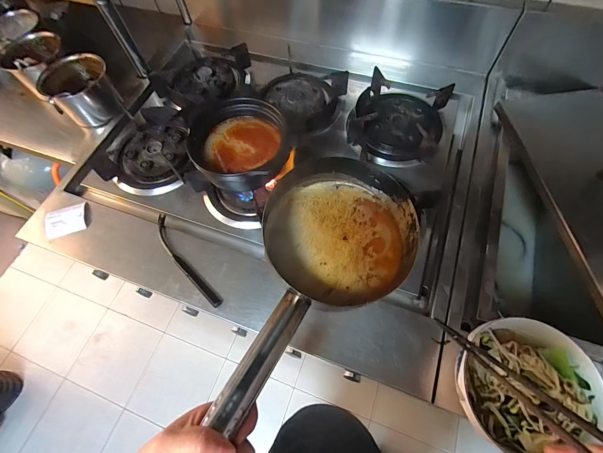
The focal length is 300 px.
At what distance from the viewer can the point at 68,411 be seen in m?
1.220

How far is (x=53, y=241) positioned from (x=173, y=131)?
344 mm

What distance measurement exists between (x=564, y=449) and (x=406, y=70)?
952 millimetres

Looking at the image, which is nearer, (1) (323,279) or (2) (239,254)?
(1) (323,279)

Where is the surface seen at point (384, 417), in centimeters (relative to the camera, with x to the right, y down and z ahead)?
(31.0, 70.9, 113.3)

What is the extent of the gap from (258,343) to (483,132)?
67.9 centimetres

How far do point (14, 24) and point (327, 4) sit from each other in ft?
3.085

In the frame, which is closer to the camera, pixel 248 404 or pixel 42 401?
pixel 248 404

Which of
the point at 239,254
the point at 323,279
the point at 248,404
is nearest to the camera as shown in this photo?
the point at 248,404

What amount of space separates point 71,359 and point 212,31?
4.573 feet

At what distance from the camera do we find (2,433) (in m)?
1.161

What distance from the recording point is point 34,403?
1.206 meters

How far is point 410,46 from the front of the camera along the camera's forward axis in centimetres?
89.0

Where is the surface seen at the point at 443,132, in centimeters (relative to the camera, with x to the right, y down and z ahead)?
(32.3, -21.3, 69.3)

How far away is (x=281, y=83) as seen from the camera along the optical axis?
0.772 metres

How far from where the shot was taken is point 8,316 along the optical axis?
55.02 inches

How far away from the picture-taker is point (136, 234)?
2.039 ft

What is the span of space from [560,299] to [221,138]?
2.645 feet

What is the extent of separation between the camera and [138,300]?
54.06 inches

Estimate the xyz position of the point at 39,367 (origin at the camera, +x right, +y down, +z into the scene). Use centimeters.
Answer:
(-109.5, 58.7, 127.3)

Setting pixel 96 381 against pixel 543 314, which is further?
pixel 96 381

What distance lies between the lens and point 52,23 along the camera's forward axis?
1052 millimetres

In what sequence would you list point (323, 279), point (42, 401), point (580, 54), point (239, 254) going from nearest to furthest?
point (323, 279) → point (239, 254) → point (580, 54) → point (42, 401)
